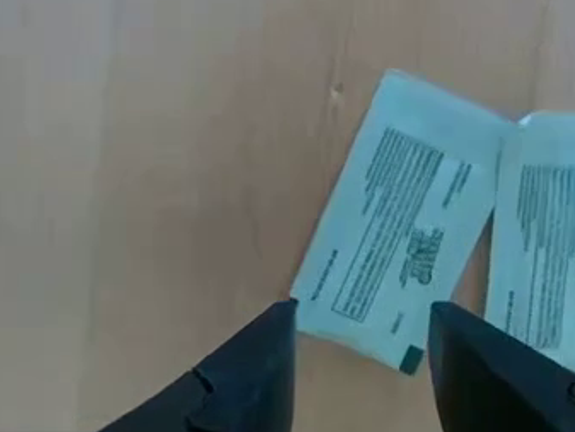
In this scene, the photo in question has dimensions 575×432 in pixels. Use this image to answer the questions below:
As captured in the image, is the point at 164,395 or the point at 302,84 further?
the point at 302,84

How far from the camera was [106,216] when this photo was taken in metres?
0.119

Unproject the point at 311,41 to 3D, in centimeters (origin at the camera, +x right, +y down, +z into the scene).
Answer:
(0.5, -3.6, 11.6)

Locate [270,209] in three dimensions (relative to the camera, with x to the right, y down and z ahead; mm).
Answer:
(-4, -1, 121)

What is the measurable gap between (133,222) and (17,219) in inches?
0.96

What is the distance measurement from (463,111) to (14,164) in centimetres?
9.6

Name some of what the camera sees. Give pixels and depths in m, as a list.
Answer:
- table (0,140): 0.115 m

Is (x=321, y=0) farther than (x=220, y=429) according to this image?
Yes

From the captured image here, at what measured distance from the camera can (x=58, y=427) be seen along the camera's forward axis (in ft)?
0.412

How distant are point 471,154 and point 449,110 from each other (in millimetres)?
11

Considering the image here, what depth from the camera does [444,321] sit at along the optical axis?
0.300ft

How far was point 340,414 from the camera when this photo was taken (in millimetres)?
129

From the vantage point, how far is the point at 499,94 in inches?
4.73

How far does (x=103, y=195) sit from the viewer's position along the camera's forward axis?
0.388ft

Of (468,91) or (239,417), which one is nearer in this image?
(239,417)

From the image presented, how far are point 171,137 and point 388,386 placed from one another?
0.247 ft

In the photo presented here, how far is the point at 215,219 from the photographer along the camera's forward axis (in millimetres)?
121

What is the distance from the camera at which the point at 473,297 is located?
0.126m
